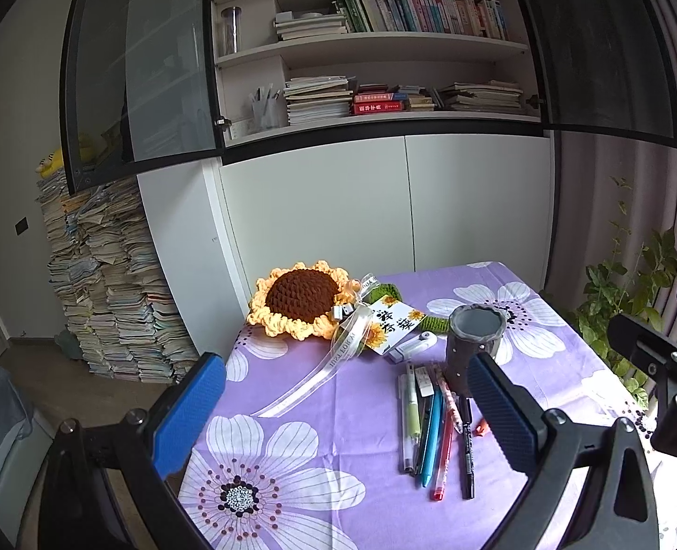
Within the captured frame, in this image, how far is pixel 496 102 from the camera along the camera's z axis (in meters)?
0.74

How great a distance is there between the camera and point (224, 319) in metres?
0.85

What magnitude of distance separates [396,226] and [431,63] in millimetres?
713

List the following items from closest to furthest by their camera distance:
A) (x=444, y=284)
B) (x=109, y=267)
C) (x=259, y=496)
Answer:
(x=259, y=496)
(x=444, y=284)
(x=109, y=267)

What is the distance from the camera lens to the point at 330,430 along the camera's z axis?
0.30 m

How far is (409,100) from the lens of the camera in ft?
2.37

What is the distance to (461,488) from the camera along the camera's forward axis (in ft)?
0.67

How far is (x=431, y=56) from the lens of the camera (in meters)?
0.78

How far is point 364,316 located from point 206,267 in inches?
21.95

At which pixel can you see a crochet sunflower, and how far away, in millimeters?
(301,299), 473 millimeters

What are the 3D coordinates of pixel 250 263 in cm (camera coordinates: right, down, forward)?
(-26.7, -3.5, 84.5)

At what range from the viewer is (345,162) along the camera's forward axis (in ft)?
2.38

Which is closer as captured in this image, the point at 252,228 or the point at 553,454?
the point at 553,454

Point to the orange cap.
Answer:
[481,427]

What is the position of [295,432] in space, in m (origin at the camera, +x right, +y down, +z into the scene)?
(-0.054, 0.189, 0.307)

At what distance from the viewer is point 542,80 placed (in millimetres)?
593

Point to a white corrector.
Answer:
[416, 342]

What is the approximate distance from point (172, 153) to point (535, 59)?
1.09m

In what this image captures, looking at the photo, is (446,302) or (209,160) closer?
(446,302)

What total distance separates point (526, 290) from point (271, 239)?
67.0cm

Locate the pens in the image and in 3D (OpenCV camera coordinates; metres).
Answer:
(436, 429), at (0.107, 0.172, 0.273)
